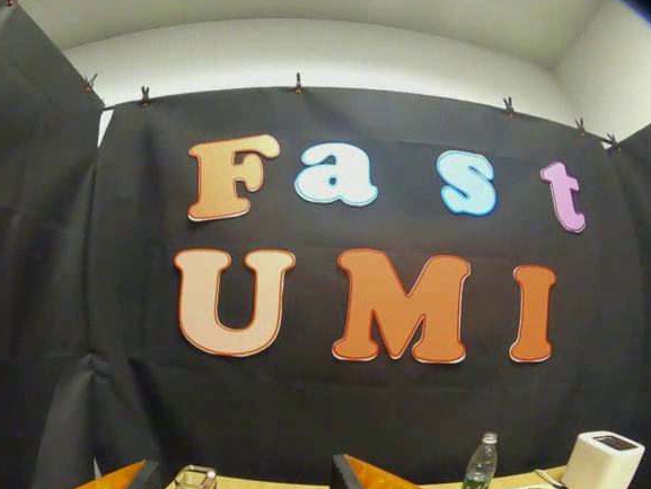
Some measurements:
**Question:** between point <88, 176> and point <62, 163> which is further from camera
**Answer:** It's point <88, 176>.

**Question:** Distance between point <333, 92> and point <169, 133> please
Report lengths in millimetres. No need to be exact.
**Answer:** It comes to 541 mm.

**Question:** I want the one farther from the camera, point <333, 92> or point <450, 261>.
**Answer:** Looks like point <333, 92>.

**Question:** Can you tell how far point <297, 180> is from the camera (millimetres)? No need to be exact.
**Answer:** Roughly 963 mm.

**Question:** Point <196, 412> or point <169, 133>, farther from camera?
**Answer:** The farther one is point <169, 133>.

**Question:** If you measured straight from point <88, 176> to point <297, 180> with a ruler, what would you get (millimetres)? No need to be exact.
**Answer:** I'd say 570 mm.

